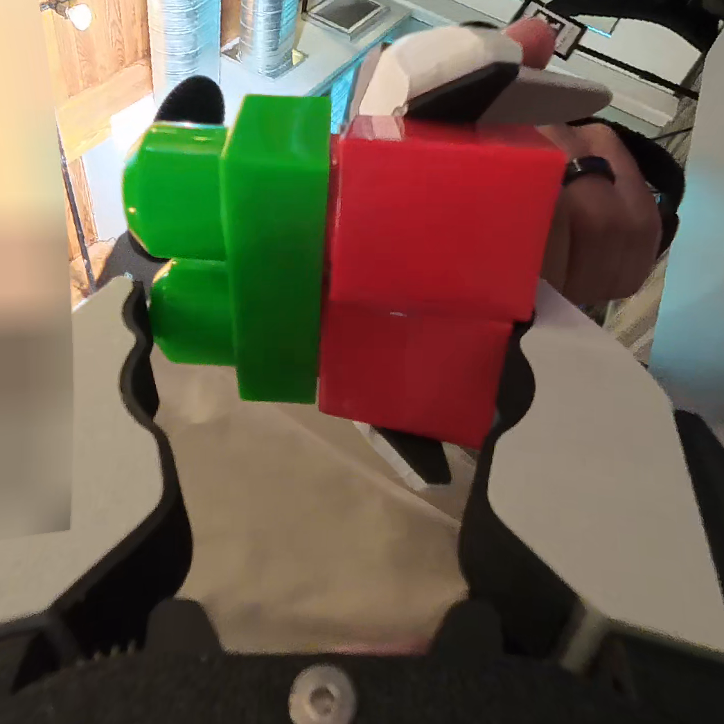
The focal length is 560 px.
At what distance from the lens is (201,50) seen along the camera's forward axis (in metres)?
3.051

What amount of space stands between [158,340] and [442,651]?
8.8cm

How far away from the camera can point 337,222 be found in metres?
0.101

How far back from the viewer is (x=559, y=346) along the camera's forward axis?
0.337ft

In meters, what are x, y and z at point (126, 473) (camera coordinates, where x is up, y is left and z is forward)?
(-0.015, 0.032, 0.075)

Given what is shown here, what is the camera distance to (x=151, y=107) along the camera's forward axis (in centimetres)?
342.5

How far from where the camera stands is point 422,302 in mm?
107

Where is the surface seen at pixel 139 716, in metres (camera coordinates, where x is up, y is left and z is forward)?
(-0.030, 0.020, 0.050)

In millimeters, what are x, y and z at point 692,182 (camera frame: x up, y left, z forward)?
(133, -237, 409)

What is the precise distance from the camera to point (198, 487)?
0.352 m

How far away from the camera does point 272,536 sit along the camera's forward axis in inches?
13.21

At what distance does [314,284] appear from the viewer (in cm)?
10.9

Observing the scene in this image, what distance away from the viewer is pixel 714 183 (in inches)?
14.31
